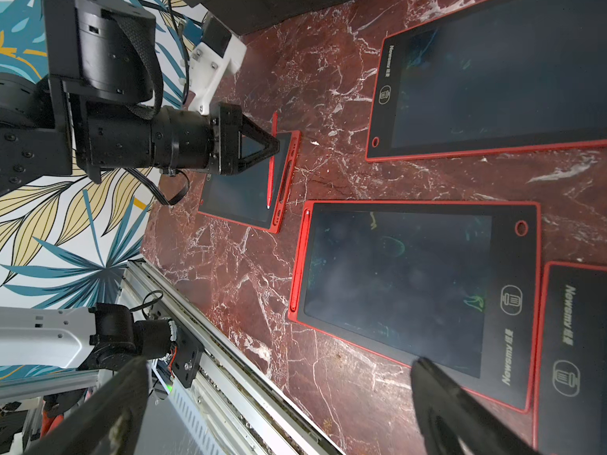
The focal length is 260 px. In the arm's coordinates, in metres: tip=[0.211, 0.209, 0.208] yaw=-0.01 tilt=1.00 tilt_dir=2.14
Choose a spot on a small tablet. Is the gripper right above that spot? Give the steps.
Small tablet: at (415, 278)
Going straight down, the gripper lands at: (419, 338)
Gap right in the image ≈ 0.005 m
Gap up in the image ≈ 0.049 m
Image right, in the arm's axes = (cos(yaw), sin(yaw)) = (cos(-0.01), sin(-0.01)) = (1.000, -0.010)
Image up, in the arm's axes = (-sin(yaw), cos(yaw)) = (0.010, 1.000)
Move = gap right × image right + gap up × image up = 0.005 × (1.000, -0.010) + 0.049 × (0.010, 1.000) = (0.005, 0.049) m
Target = tip + move = (0.211, 0.209) + (0.005, 0.049) = (0.216, 0.258) m
Length of the move = √(0.005² + 0.049²) = 0.049 m
Lined up (within 0.02 m)? 0.049 ≥ 0.02, so no
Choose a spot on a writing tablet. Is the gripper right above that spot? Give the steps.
Writing tablet: at (533, 71)
Going straight down, the gripper lands at: (419, 338)
Gap right in the image ≈ 0.116 m
Gap up in the image ≈ 0.198 m
Image right, in the arm's axes = (cos(yaw), sin(yaw)) = (cos(-0.01), sin(-0.01)) = (1.000, -0.010)
Image up, in the arm's axes = (-sin(yaw), cos(yaw)) = (0.010, 1.000)
Move = gap right × image right + gap up × image up = 0.116 × (1.000, -0.010) + 0.198 × (0.010, 1.000) = (0.118, 0.197) m
Target = tip + move = (0.211, 0.209) + (0.118, 0.197) = (0.329, 0.406) m
Length of the move = √(0.118² + 0.197²) = 0.230 m
Lined up (within 0.02 m)? 0.230 ≥ 0.02, so no
